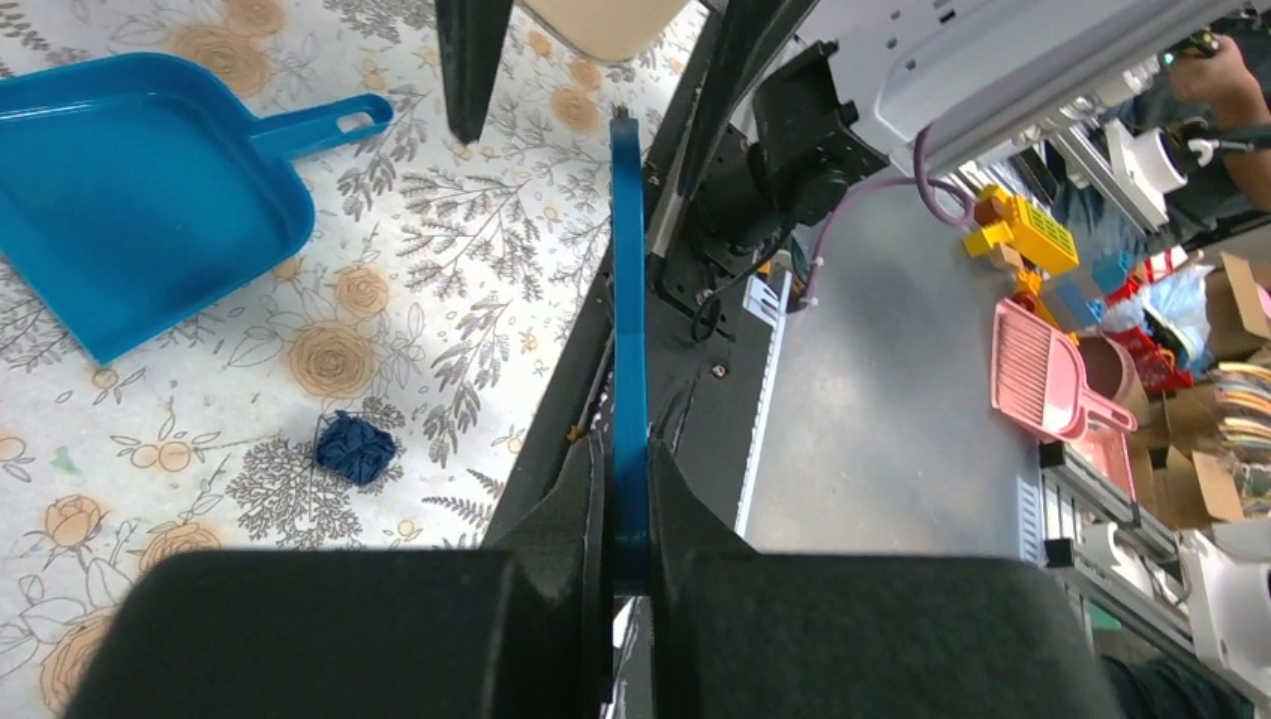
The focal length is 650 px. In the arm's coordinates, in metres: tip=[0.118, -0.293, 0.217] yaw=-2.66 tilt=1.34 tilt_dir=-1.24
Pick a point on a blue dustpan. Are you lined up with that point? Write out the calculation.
Blue dustpan: at (135, 181)
Where the gripper would land if it went straight down: (396, 553)
Offset right in the image ≈ -0.143 m
Offset up in the image ≈ 0.154 m
Image right, in the arm's axes = (cos(yaw), sin(yaw)) = (cos(-2.66), sin(-2.66)) = (-0.886, -0.463)
Image up, in the arm's axes = (-sin(yaw), cos(yaw)) = (0.463, -0.886)
Move = offset right × image right + offset up × image up = -0.143 × (-0.886, -0.463) + 0.154 × (0.463, -0.886) = (0.198, -0.070) m
New position = tip + move = (0.118, -0.293) + (0.198, -0.070) = (0.316, -0.363) m
Distance to move = √(0.198² + (-0.070)²) = 0.210 m
Lined up (within 0.02 m)? 0.210 ≥ 0.02, so no
